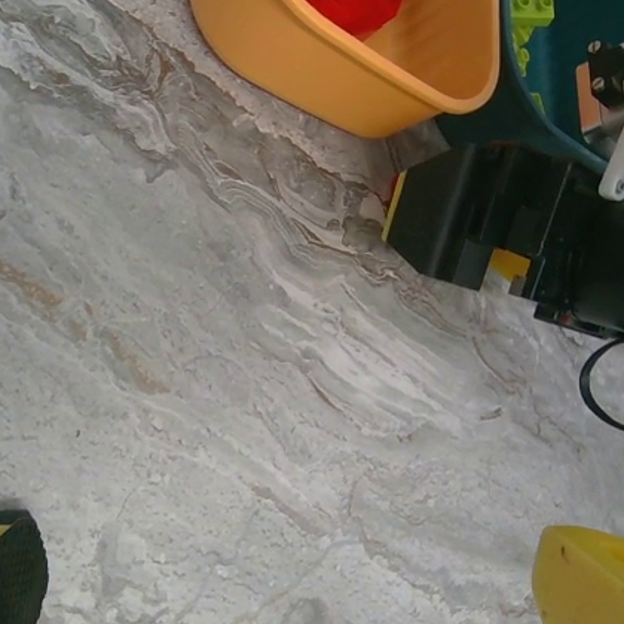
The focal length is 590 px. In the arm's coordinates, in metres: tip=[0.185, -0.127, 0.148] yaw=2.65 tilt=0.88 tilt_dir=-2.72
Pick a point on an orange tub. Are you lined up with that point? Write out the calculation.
Orange tub: pixel (428, 64)
Spot straight below the gripper: (47, 507)
Offset right in the image ≈ 0.190 m
Offset up in the image ≈ 0.245 m
Image right, in the arm's axes = (cos(yaw), sin(yaw)) = (cos(2.65), sin(2.65)) = (-0.882, 0.472)
Image up, in the arm's axes = (-sin(yaw), cos(yaw)) = (-0.472, -0.882)
Move = offset right * image right + offset up * image up = 0.190 * (-0.882, 0.472) + 0.245 * (-0.472, -0.882) = (-0.283, -0.126) m
Target = tip + move = (0.185, -0.127) + (-0.283, -0.126) = (-0.098, -0.253) m
Distance to move = sqrt((-0.283)^2 + (-0.126)^2) = 0.310 m
Lined up (within 0.02 m)? 0.310 >= 0.02, so no
